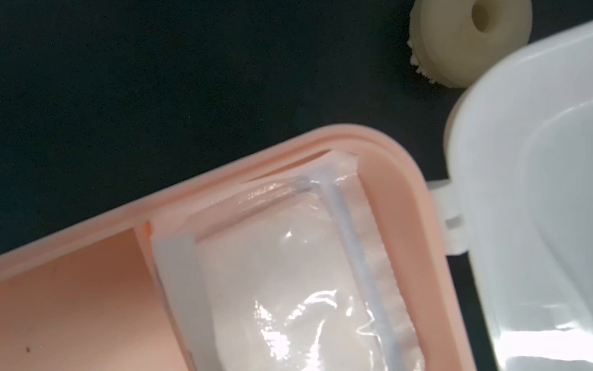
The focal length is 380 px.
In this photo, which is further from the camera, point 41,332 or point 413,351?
point 413,351

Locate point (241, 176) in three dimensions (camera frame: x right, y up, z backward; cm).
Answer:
(-1.5, 0.2, -10.0)

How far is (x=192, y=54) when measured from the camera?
218 millimetres

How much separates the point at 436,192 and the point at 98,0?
0.20 metres

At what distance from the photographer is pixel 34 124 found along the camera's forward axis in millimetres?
193

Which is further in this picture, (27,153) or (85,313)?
(27,153)

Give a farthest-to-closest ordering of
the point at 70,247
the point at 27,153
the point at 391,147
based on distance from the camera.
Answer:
1. the point at 27,153
2. the point at 391,147
3. the point at 70,247

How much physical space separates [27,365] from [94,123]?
0.13 m

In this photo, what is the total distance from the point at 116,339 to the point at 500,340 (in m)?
0.13

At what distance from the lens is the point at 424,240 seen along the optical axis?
114mm

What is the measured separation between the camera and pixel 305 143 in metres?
0.10

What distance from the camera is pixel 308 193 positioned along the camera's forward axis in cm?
12.3

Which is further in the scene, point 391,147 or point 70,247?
point 391,147

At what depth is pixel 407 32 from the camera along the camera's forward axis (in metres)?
0.26

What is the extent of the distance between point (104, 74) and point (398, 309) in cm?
18.7

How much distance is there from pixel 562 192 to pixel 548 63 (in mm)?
44

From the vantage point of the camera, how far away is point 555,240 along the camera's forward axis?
146 mm

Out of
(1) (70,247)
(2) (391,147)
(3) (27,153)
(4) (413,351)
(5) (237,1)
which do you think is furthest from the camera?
(5) (237,1)

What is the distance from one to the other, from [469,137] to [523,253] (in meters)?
0.04

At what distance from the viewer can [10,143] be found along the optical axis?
0.622ft

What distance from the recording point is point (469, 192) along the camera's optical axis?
0.420ft

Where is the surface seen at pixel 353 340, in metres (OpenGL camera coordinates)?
(0.019, -0.051, -0.132)

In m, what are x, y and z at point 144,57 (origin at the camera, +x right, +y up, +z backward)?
(-0.087, 0.068, -0.210)
